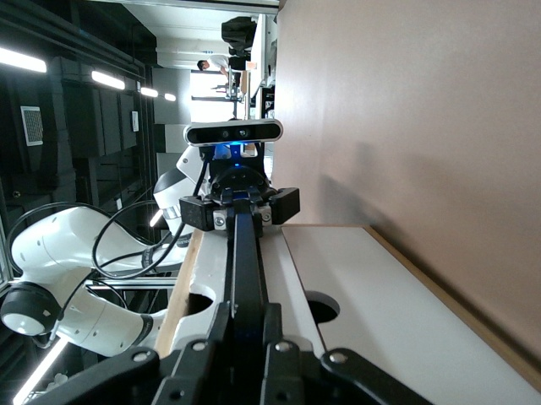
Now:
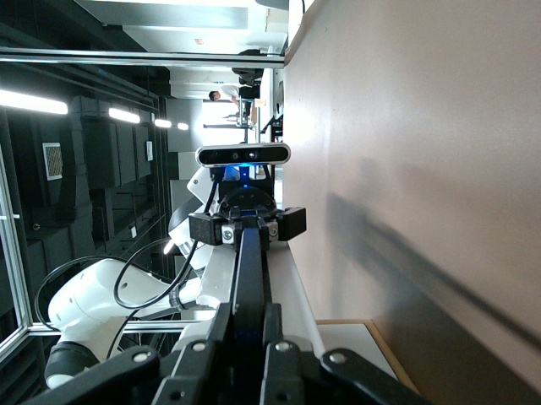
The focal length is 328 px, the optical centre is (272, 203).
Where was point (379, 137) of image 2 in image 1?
[386, 24]
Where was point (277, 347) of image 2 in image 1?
on the gripper
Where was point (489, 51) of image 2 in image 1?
out of view
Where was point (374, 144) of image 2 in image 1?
[380, 35]
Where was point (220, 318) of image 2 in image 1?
on the gripper
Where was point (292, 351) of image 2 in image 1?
on the gripper
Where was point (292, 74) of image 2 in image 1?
[287, 16]
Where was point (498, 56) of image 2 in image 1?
out of view
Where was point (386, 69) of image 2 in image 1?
out of view
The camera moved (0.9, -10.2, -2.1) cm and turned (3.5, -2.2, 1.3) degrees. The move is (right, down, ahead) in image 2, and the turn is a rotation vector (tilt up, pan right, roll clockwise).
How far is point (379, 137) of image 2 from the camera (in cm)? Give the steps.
Same point in image 1: (386, 24)
Lens distortion: small
Without the rotation = (386, 24) rotated by (-3.5, 2.2, -1.3) degrees = (393, 44)
Disparity in y = 44 - 137 = -93 px
Pixels from centre = 44 - 203 = -159 px
Depth = (focal length * move down - pixels from centre * move ahead) / disparity = (328 * (-10.2) - (-159) * (-2.1)) / (-93) = (-3345.6 - 333.9) / (-93) = -3679.5 / (-93) = 39.6 cm
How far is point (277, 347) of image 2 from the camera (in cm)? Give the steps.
Same point in image 1: it moves with the camera, so can't triangulate
Depth by eye ≈ 11.9 cm
